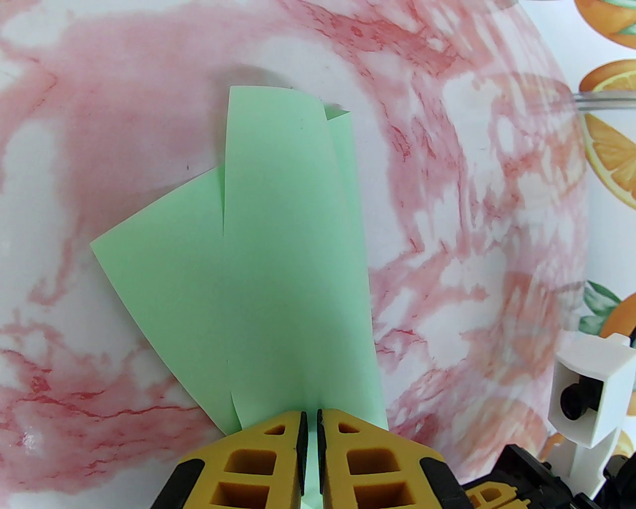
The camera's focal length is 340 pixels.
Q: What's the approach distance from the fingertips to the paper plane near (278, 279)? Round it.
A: Around 0.01 metres to go.
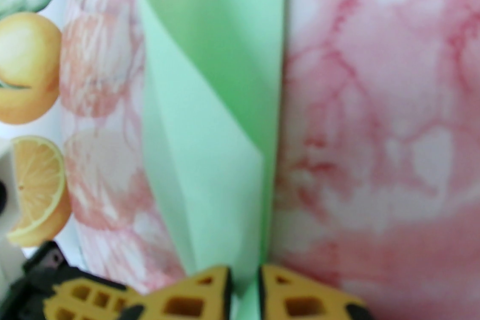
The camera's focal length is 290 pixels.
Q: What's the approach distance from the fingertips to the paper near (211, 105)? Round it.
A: Around 0.05 metres to go.
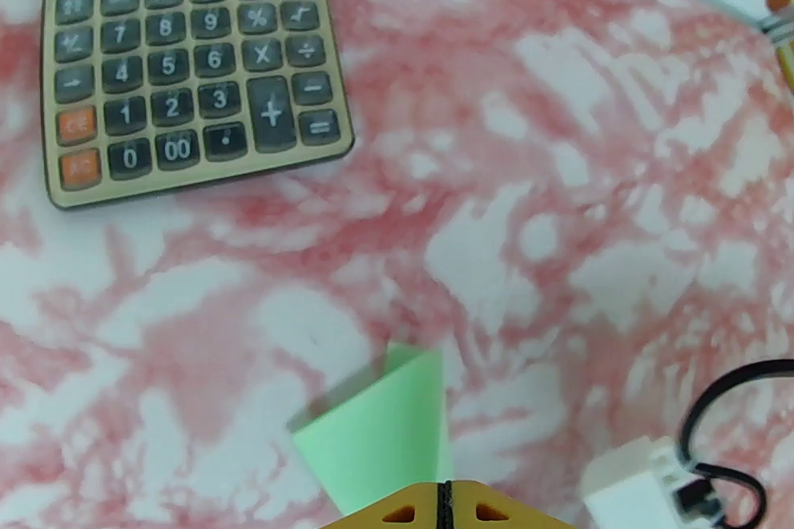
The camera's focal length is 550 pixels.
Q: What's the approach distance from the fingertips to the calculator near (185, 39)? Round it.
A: Around 0.17 metres to go.
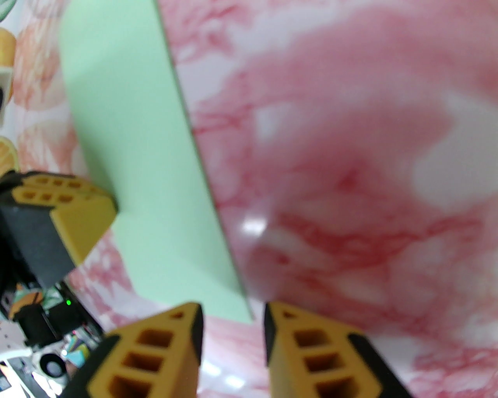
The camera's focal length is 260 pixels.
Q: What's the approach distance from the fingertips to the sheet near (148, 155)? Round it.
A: Around 0.05 metres to go.
